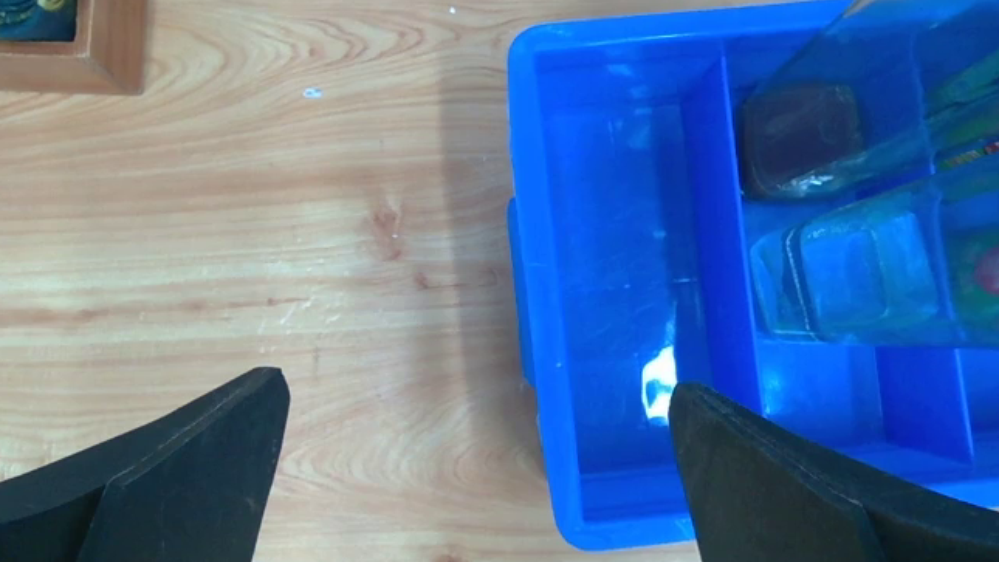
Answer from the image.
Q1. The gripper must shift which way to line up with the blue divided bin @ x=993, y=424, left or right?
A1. right

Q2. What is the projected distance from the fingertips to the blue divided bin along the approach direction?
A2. 8.7 cm

